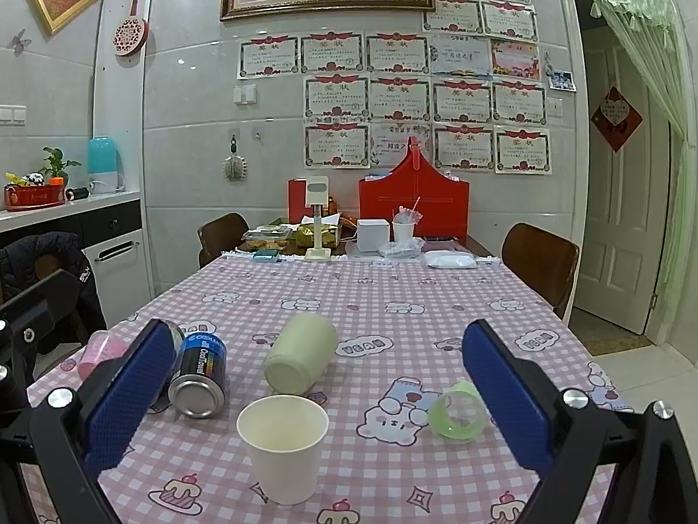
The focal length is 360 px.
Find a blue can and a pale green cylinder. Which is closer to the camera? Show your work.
Blue can: pixel (199, 375), depth ≈ 35.8 cm
Pale green cylinder: pixel (302, 354), depth ≈ 41.3 cm
Depths: 35.8 < 41.3
Closer: blue can
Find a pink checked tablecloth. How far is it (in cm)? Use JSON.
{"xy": [406, 307], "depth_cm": 68.6}
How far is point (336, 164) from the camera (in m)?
1.526
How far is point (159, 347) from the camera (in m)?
0.099
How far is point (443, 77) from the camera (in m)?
1.388
